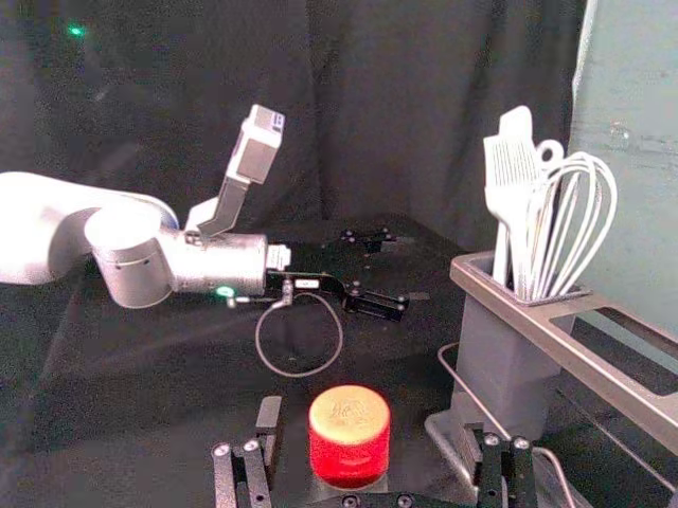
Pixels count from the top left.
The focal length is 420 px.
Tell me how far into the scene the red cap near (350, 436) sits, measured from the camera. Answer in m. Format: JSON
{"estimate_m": 0.140}

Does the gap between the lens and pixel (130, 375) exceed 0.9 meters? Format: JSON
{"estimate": false}

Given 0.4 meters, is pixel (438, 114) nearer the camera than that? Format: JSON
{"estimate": false}

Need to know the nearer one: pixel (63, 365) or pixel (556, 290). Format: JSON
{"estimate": "pixel (556, 290)"}

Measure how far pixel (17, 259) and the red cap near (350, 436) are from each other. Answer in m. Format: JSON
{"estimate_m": 0.339}

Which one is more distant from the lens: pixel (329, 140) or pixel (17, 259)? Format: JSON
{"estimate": "pixel (329, 140)"}

